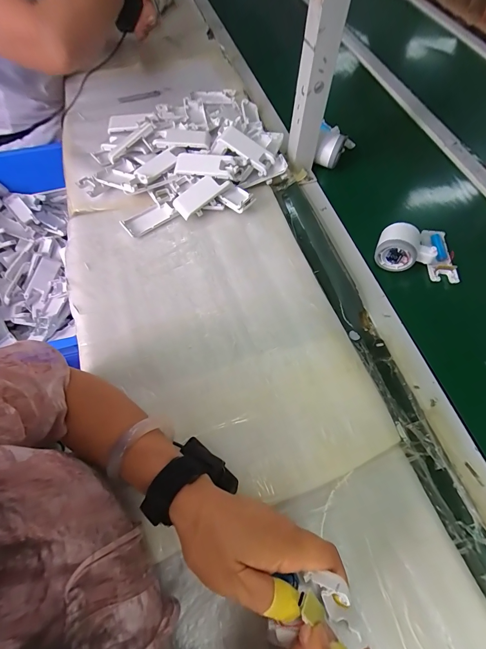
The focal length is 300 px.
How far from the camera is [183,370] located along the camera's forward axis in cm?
38.5

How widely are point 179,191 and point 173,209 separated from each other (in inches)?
1.24

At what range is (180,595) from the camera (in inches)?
11.65

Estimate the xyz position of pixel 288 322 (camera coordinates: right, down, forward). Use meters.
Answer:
(0.065, -0.003, 0.432)

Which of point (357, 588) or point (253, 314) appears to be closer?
point (357, 588)

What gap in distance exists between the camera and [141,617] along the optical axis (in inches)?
9.54

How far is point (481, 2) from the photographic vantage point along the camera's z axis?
3.161 feet

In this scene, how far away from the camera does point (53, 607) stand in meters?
0.193

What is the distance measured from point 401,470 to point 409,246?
30.9 centimetres

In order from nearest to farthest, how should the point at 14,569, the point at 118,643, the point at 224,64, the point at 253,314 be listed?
the point at 14,569
the point at 118,643
the point at 253,314
the point at 224,64

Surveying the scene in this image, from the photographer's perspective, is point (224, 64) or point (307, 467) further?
point (224, 64)

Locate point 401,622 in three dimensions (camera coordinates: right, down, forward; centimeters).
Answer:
(15.4, 28.9, 29.5)

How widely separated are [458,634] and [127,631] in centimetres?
30.9

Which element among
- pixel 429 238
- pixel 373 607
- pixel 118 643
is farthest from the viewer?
pixel 429 238

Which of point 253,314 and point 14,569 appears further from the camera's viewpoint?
point 253,314

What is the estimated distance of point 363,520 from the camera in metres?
0.331

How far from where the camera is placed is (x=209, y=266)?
47.0cm

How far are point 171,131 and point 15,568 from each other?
2.072 feet

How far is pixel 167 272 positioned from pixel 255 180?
23.6 cm

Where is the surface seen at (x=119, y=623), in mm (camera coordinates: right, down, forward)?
(-94, 227, 231)

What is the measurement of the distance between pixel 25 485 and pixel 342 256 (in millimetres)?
467

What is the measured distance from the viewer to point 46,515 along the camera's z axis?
0.716 feet

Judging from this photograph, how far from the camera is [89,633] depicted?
0.704 feet
